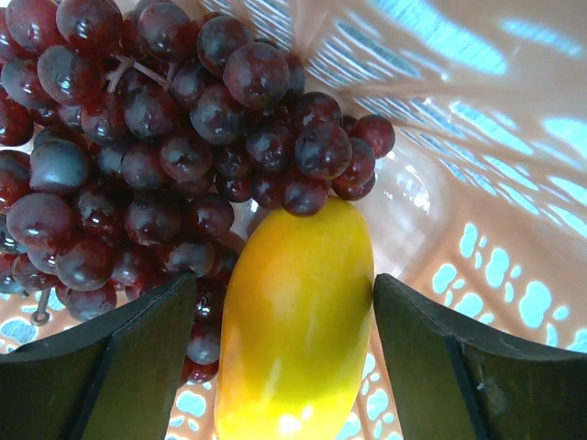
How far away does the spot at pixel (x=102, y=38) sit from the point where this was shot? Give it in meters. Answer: 0.113
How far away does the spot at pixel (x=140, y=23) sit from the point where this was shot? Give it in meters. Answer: 0.112
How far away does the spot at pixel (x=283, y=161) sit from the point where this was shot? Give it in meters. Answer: 0.120
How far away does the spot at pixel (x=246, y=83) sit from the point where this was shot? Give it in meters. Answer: 0.103
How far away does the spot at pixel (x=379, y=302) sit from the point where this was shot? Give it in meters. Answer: 0.136
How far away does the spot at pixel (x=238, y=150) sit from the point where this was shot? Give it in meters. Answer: 0.122
